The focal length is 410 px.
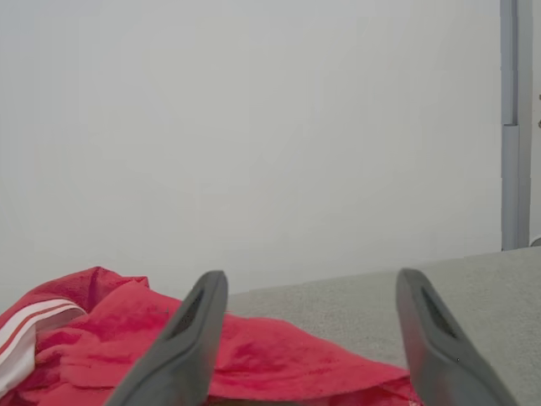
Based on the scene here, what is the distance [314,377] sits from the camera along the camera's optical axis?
227mm

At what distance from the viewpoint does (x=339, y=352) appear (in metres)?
0.237

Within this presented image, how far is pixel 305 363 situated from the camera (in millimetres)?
236

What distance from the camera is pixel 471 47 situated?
1.635 feet

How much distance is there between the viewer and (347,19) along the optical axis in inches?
19.56

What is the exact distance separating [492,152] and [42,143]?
1.964 feet

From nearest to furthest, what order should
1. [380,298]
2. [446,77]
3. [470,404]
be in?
1. [470,404]
2. [380,298]
3. [446,77]

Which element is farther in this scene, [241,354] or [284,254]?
[284,254]

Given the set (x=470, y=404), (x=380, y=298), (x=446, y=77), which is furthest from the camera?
(x=446, y=77)

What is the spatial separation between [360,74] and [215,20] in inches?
7.34

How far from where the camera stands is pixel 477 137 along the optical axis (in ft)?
1.741

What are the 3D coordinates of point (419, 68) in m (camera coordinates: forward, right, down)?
(0.509, 0.187, -0.169)

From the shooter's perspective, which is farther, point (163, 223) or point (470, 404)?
point (163, 223)

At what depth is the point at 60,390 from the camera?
26.1 centimetres

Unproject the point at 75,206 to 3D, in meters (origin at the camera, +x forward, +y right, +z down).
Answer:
(0.597, -0.271, 0.006)

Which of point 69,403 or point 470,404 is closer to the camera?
point 470,404

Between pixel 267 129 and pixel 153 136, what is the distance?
0.148 meters

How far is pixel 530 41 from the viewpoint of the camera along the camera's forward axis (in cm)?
53.1

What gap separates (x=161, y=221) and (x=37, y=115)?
0.206 metres

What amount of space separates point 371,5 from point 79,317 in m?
0.453

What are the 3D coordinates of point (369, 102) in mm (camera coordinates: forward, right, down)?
(526, 127, -128)

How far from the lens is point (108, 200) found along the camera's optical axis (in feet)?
1.937

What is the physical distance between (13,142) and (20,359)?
0.371 m
